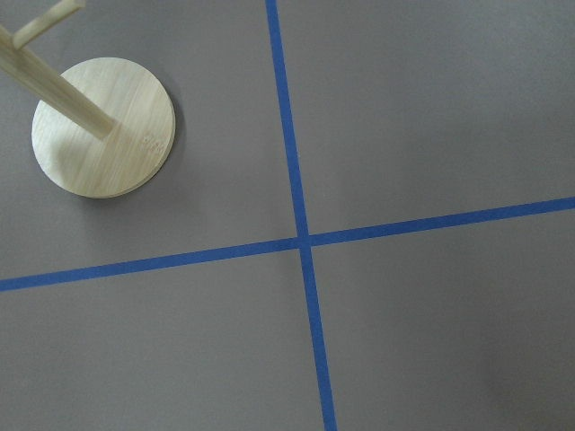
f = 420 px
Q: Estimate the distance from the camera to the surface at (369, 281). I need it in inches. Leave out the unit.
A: 14.0
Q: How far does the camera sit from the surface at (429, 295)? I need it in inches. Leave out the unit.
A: 13.9
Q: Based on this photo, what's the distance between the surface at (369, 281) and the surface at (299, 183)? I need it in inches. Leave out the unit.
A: 4.1
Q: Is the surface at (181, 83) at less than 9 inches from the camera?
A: No
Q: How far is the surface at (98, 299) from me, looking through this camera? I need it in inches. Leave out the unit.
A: 14.3
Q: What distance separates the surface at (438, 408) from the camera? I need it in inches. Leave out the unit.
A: 13.4
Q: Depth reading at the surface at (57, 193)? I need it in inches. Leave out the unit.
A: 14.8
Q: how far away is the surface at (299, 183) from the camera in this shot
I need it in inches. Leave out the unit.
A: 14.5
